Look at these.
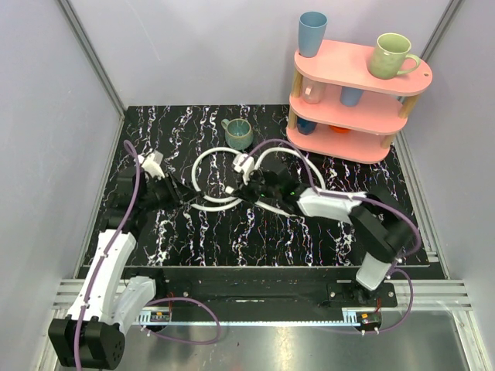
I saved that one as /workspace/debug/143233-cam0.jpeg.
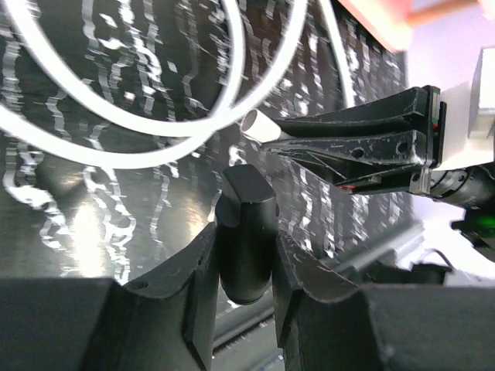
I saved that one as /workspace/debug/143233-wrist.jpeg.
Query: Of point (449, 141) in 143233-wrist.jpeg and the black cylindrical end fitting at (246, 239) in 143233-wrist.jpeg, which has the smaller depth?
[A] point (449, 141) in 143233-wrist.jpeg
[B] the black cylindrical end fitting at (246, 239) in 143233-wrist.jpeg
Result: [B] the black cylindrical end fitting at (246, 239) in 143233-wrist.jpeg
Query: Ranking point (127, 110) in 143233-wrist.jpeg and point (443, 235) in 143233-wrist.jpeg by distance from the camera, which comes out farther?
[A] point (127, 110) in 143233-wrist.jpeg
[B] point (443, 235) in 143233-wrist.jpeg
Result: [B] point (443, 235) in 143233-wrist.jpeg
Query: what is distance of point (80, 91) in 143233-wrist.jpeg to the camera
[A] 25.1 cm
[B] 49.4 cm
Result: [A] 25.1 cm
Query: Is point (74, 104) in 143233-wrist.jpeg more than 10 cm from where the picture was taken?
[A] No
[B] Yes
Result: [B] Yes
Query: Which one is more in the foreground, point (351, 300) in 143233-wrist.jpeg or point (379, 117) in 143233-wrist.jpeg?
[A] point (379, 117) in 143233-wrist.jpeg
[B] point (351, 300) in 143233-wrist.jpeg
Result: [B] point (351, 300) in 143233-wrist.jpeg
